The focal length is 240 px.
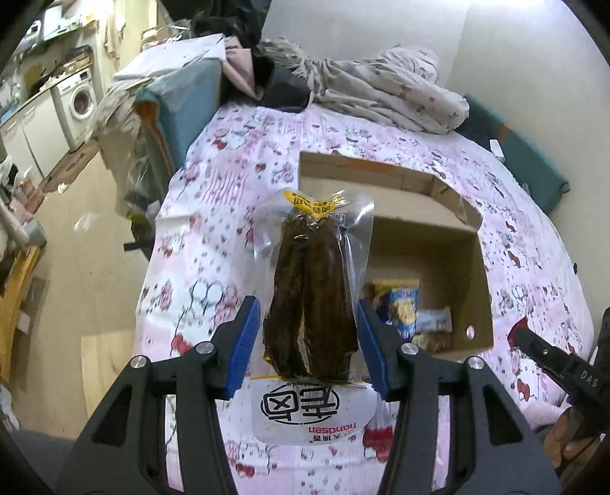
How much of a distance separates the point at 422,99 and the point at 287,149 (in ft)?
2.239

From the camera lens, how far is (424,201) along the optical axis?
0.389m

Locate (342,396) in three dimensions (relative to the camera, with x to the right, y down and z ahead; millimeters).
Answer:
(19, 81, 105)

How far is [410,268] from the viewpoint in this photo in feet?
1.221

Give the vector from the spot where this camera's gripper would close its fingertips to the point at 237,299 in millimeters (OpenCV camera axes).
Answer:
(-103, 48, 201)

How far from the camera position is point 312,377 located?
0.340ft

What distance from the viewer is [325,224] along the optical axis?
0.122 meters

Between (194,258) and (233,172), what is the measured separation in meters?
0.231

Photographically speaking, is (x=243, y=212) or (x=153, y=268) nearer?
(x=153, y=268)

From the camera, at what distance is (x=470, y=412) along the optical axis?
0.043 m

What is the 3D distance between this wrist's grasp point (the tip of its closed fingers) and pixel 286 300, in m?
0.023

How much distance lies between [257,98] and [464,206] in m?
0.800

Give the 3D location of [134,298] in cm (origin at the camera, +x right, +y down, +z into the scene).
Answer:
(-68.3, 21.6, 72.9)

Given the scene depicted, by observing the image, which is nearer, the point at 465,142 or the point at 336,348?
the point at 336,348

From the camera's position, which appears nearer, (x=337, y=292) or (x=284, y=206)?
(x=337, y=292)

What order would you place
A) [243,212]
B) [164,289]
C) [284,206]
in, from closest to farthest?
1. [284,206]
2. [164,289]
3. [243,212]

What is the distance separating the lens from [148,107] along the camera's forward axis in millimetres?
308

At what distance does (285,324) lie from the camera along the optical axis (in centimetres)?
10.8

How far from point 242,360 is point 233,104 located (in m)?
0.951

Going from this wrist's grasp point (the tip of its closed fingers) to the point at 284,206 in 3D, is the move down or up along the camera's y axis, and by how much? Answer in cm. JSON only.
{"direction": "up", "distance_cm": 5.6}

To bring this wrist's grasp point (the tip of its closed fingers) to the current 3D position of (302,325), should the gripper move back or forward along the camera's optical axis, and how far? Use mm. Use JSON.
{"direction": "back", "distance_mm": 21}

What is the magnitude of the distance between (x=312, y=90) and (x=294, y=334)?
110.3cm

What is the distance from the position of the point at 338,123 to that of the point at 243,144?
15.78 inches

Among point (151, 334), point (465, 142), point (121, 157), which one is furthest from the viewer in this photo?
point (465, 142)

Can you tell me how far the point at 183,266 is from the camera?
349 mm

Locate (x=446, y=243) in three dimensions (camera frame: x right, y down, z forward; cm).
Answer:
(22.8, 0.0, 33.5)

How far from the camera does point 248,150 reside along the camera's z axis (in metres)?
0.535
